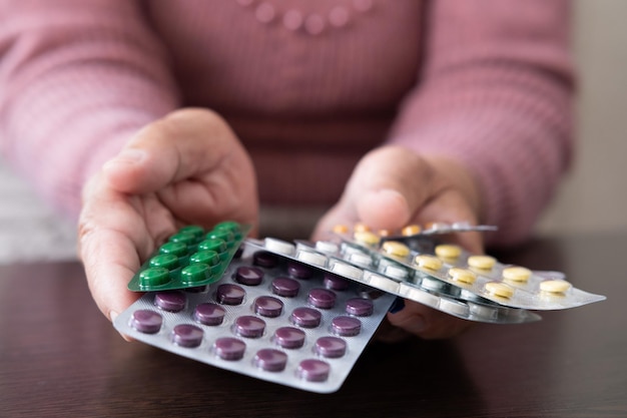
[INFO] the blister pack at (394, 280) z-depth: 34cm
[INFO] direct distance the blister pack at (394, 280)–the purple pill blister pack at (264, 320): 5cm
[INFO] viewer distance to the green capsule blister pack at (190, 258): 34cm
